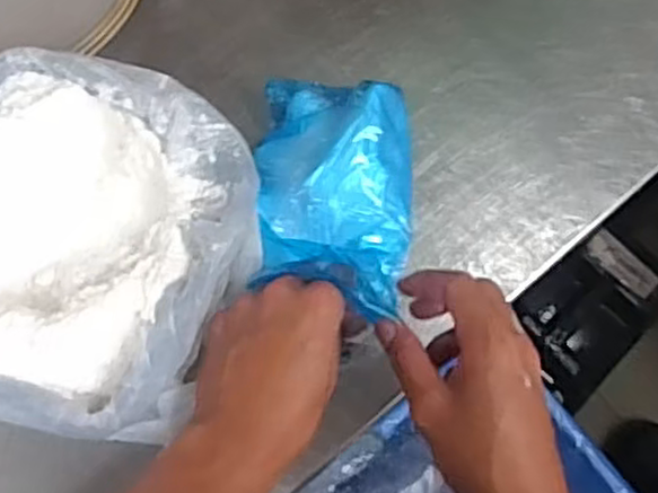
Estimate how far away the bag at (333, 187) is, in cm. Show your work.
Edges: (371, 81), (371, 323)
Physical size ~ 16.8 cm
Size in pixels = 323 - 81 = 242 px
Focal length ~ 810 px
Distance from the camera = focal length * physical size / size in pixels = 810 * 16.8 / 242 = 56.2 cm
